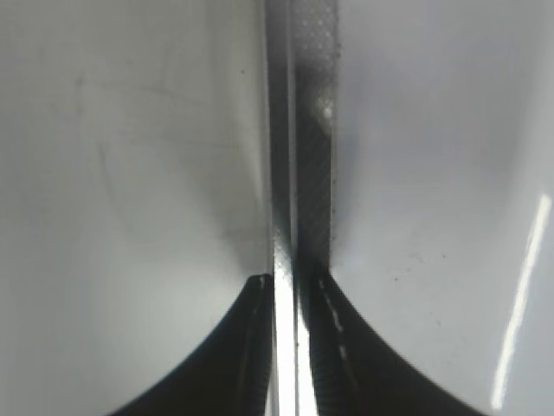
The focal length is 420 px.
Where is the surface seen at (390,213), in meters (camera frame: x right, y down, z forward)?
(0.030, 0.005, 0.114)

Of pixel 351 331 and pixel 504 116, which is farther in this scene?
pixel 504 116

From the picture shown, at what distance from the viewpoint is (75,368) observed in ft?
0.432

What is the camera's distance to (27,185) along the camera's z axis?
109 millimetres

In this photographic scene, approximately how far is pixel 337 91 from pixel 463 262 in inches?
2.52

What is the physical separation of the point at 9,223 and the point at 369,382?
9.8 centimetres

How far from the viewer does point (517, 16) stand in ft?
0.329

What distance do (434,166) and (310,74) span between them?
4.1 centimetres

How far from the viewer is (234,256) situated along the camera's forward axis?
0.402 ft

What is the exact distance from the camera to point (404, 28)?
9.7cm

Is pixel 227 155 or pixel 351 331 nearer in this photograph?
pixel 351 331

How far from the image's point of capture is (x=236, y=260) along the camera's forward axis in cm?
12.3

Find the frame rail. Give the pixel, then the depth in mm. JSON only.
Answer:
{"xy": [289, 173], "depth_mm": 106}

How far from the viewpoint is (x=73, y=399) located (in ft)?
0.446

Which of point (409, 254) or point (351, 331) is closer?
point (351, 331)

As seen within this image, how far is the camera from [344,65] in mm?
98

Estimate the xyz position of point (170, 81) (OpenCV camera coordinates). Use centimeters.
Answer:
(-2.6, -2.7, 10.3)

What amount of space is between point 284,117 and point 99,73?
45 mm
